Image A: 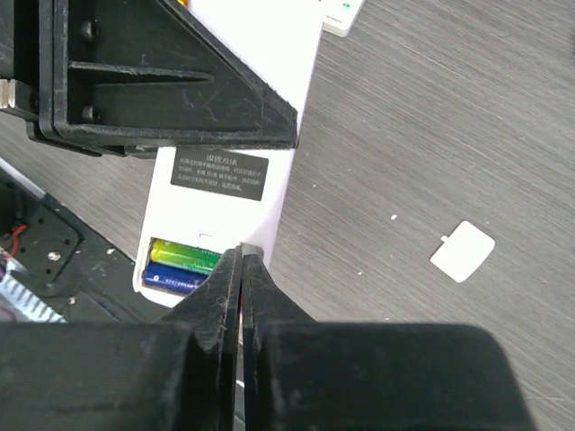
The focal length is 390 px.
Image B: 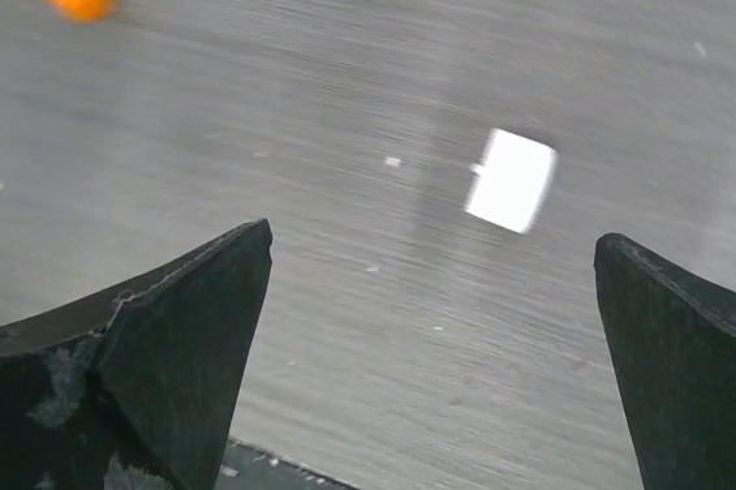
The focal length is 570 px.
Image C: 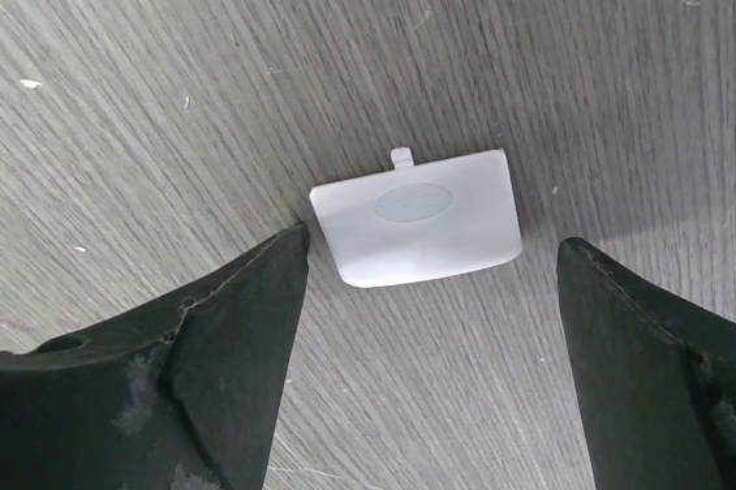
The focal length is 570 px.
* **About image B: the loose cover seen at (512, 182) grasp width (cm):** 4.3
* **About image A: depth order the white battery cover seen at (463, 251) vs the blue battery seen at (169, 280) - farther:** white battery cover
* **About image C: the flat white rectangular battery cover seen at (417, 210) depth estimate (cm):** 14.1
